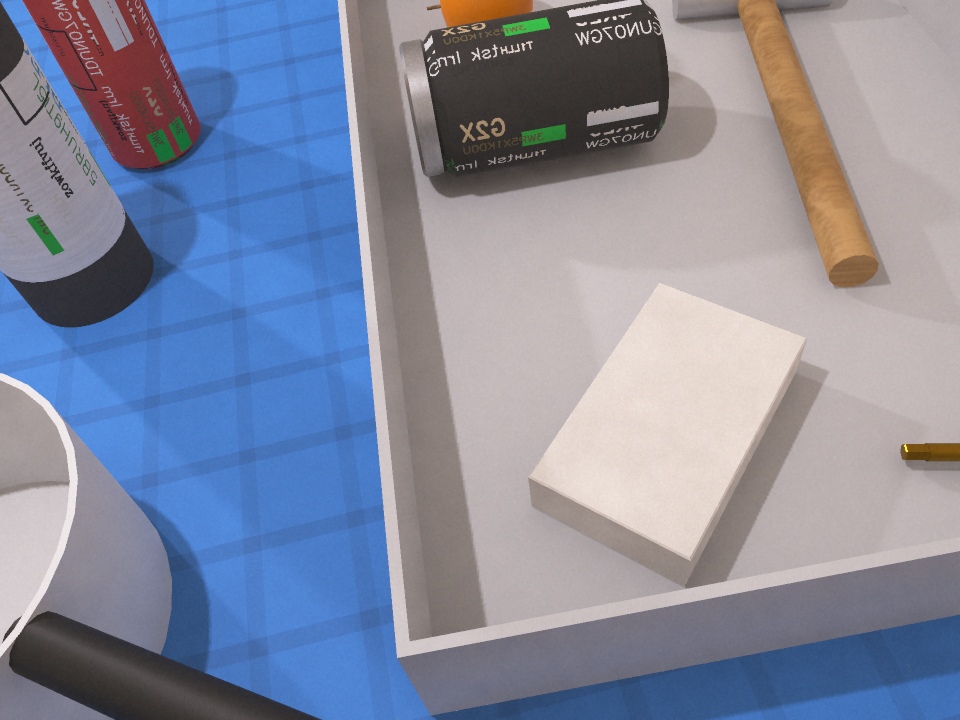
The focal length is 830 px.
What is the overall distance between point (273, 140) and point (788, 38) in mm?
357

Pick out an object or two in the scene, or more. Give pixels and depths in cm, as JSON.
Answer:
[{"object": "jar", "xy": [537, 86], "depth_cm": 46.6}]

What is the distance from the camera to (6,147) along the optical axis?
0.398 meters

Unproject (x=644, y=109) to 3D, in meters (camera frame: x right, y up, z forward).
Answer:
(0.096, 0.146, 0.480)

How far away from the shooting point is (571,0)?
0.645 metres

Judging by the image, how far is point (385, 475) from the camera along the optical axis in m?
0.321

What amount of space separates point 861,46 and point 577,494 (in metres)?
0.414

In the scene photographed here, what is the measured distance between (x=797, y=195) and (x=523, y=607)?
0.298m

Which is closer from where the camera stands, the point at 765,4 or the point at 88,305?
the point at 88,305

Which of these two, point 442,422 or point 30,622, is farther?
point 442,422

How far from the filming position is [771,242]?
47.1 centimetres

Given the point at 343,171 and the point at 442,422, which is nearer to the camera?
the point at 442,422

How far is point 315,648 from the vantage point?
0.359m

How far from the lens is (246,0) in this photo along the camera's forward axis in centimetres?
70.4

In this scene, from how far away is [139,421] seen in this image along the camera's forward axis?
444mm

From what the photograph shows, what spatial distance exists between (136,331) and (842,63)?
1.613 ft

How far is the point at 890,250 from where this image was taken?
18.02 inches

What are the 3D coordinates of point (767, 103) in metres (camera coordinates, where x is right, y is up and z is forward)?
(0.190, 0.169, 0.545)
